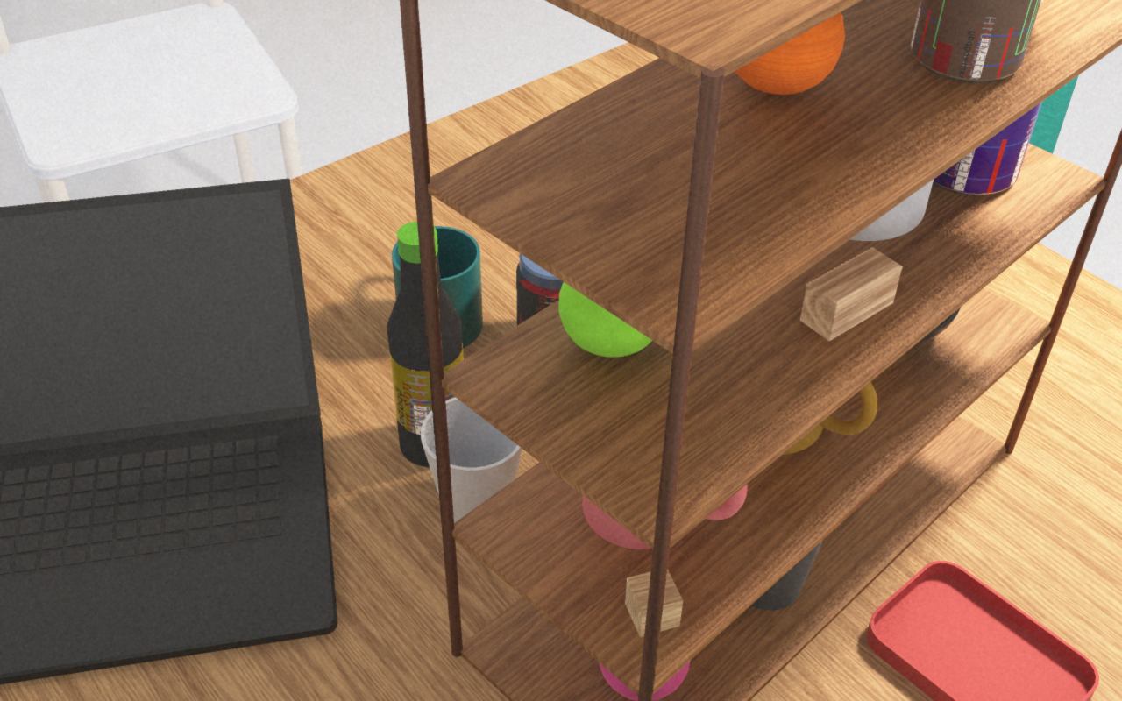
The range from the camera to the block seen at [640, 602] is 77.6 cm.
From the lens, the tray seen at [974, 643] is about 96.0 cm away.
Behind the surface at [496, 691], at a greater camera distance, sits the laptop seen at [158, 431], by 16.7 cm.
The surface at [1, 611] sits 95.9 cm from the camera.
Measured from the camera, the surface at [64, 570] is 98.8 cm away.
